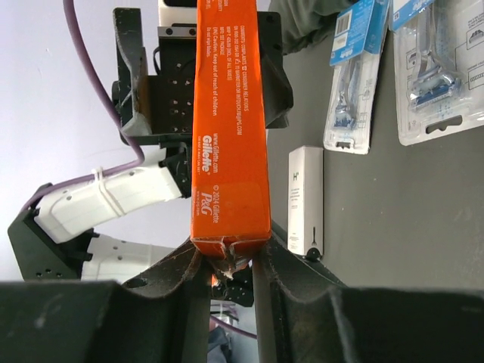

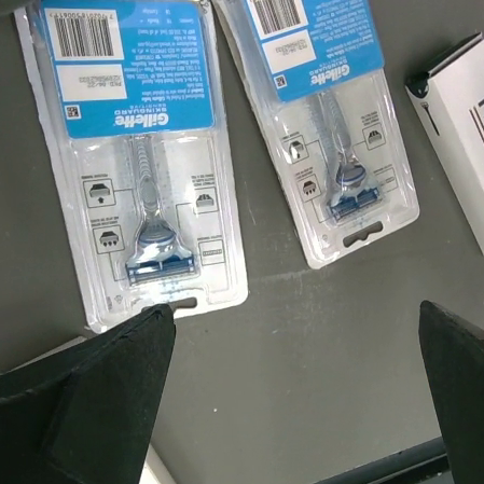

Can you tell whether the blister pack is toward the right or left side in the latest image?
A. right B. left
B

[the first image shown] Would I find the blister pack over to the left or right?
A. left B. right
B

